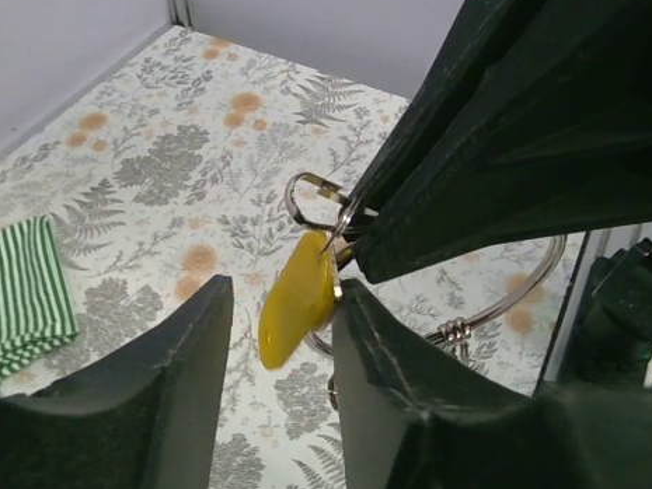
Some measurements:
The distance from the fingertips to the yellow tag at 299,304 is 0.7in.
